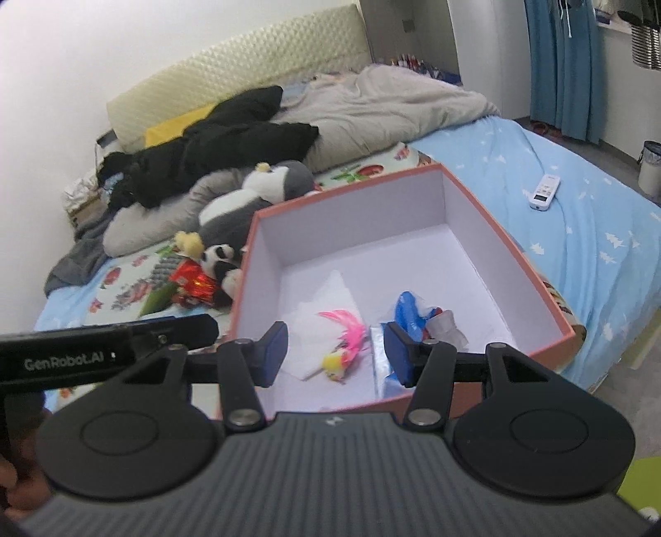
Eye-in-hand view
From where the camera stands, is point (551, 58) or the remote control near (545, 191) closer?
Should be the remote control near (545, 191).
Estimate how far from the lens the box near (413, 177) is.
Somewhere near 46.0 cm.
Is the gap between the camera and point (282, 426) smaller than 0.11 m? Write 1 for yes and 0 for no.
1
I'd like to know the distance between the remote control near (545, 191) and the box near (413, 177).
29.4 cm or so.
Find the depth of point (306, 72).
I'd say 175.7 cm.
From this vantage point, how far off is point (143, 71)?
About 150.3 cm from the camera.
